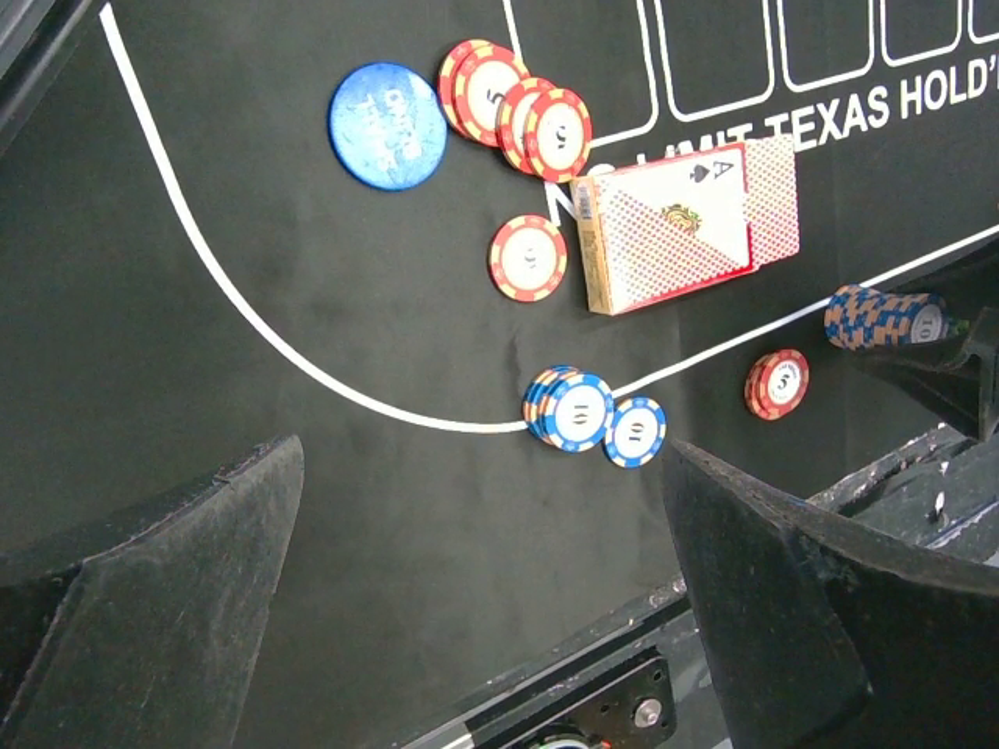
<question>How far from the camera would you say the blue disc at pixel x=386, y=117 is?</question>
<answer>24.7 centimeters</answer>
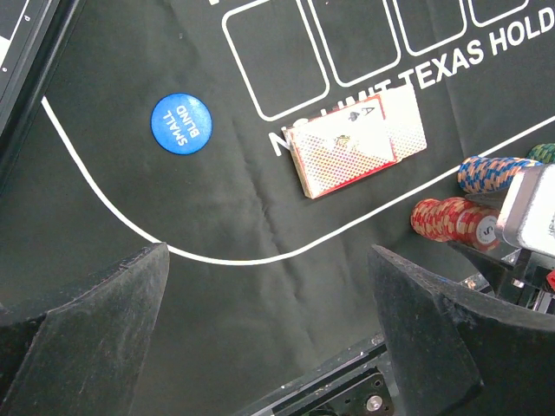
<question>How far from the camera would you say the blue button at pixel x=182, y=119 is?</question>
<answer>28.1 centimeters</answer>
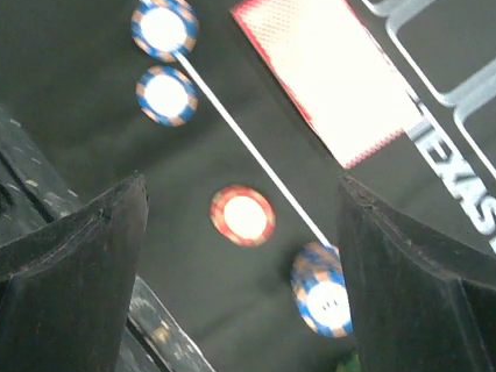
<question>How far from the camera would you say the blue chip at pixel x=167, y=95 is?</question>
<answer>33.1 centimeters</answer>
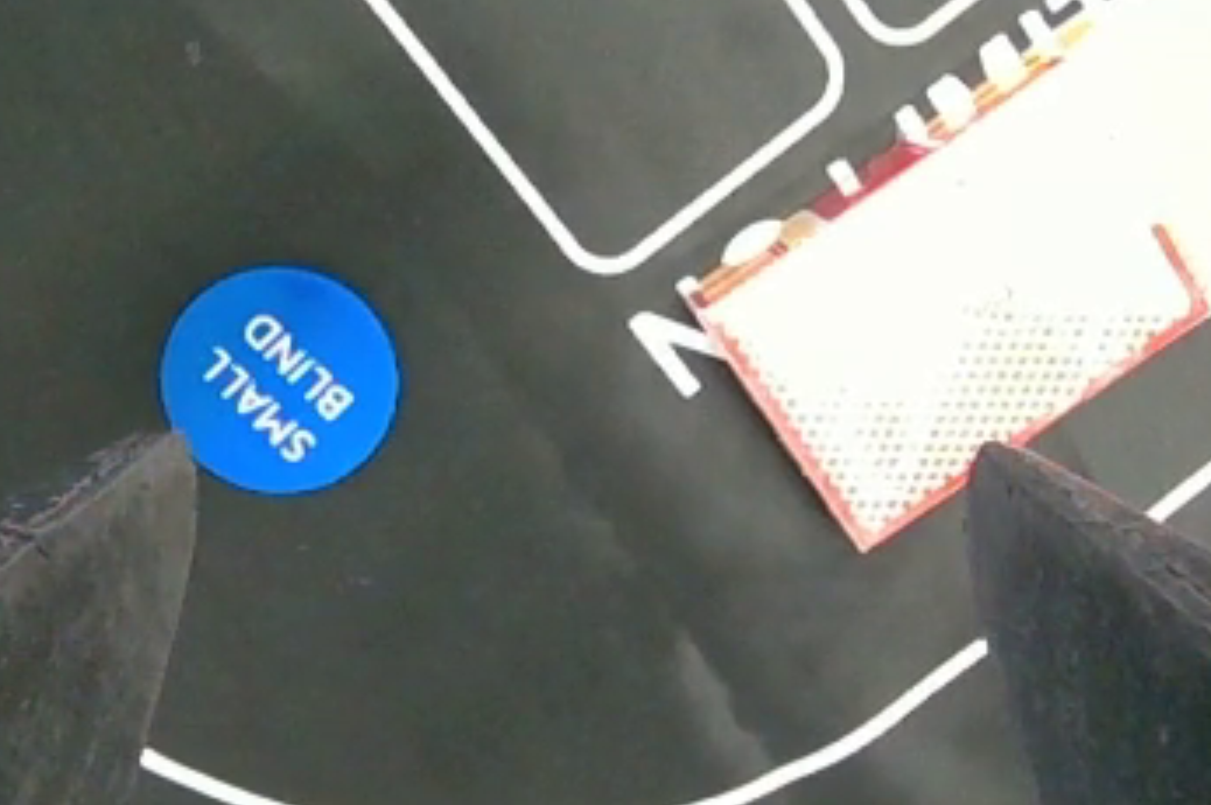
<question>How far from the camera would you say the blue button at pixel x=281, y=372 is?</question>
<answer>28.9 centimeters</answer>
